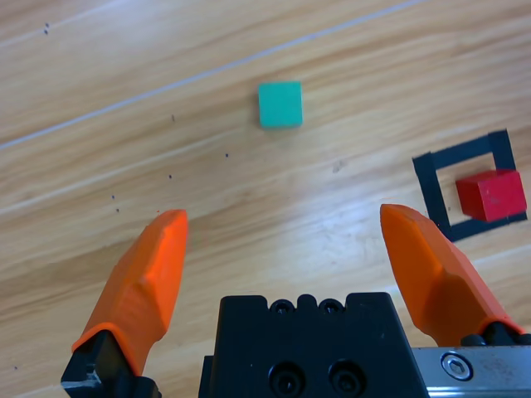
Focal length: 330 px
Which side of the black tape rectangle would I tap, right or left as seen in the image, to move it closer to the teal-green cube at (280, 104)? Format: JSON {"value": "right"}
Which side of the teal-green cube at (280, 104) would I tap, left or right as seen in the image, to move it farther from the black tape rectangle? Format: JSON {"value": "right"}
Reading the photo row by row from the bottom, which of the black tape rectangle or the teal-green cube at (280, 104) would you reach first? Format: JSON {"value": "the black tape rectangle"}
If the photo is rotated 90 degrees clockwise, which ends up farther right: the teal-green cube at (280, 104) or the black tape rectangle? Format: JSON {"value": "the teal-green cube"}
